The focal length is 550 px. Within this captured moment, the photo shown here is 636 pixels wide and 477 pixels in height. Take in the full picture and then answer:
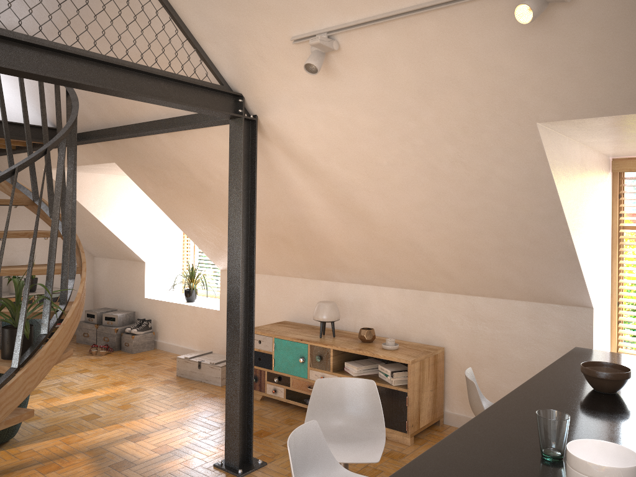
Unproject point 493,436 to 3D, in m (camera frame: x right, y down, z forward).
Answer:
(0.63, 0.79, 1.97)

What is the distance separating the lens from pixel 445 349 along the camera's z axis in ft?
15.0

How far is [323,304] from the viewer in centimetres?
482

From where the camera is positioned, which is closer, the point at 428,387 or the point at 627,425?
the point at 627,425

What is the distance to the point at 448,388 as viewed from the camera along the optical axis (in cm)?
455

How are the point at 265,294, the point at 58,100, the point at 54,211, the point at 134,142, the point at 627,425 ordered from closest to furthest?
the point at 627,425 → the point at 54,211 → the point at 58,100 → the point at 134,142 → the point at 265,294

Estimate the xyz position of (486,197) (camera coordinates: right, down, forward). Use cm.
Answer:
(105, -11, 344)

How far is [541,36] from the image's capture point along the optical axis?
2.45 m

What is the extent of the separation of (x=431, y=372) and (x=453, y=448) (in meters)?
2.59

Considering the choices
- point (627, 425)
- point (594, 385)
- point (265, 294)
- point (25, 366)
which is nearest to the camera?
point (627, 425)

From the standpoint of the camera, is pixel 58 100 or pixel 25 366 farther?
pixel 58 100

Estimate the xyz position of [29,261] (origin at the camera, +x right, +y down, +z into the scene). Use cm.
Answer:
(-155, 25, 295)

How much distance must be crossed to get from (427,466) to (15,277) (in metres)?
6.57

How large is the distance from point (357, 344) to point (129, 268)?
4025 mm

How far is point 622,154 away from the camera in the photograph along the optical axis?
4.08 m

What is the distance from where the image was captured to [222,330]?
6.26m

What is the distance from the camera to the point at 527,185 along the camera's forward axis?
3.20 m

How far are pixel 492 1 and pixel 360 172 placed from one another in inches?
62.2

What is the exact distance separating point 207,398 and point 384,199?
2.65m

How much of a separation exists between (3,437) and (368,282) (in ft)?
10.1

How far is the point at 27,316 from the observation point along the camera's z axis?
10.4ft

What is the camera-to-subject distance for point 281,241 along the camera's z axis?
5.10 m

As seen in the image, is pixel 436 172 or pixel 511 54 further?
pixel 436 172
